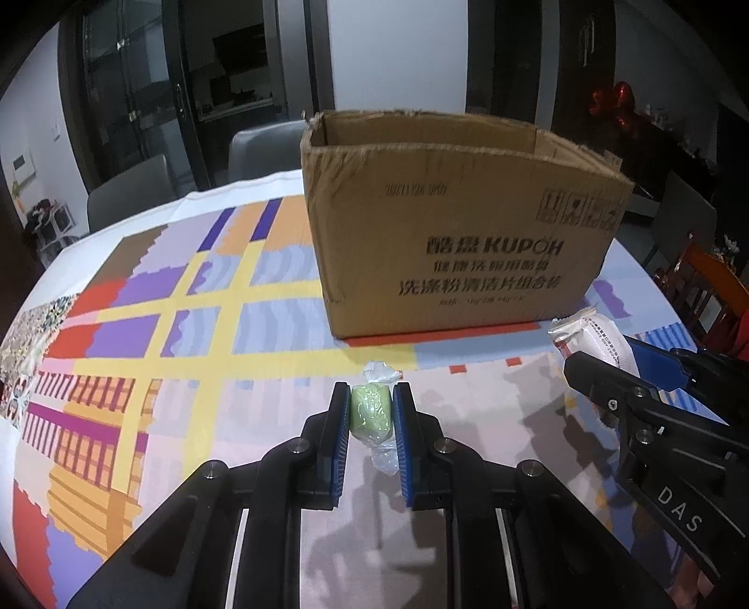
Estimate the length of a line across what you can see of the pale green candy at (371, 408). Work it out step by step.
Physical size ≈ 2.7 cm
Edge pixels: (371, 382), (371, 447)
Size in the image = 447 - 382 = 65 px
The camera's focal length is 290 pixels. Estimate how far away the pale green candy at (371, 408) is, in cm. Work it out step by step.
Distance from the camera = focal length * physical size / size in the image = 290 * 2.7 / 65 = 12.0 cm
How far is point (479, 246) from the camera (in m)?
0.168
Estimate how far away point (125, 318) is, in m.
0.268
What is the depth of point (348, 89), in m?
0.940
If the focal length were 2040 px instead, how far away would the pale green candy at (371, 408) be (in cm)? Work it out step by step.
Distance from the camera = focal length * physical size / size in the image = 2040 * 2.7 / 65 = 84.7 cm
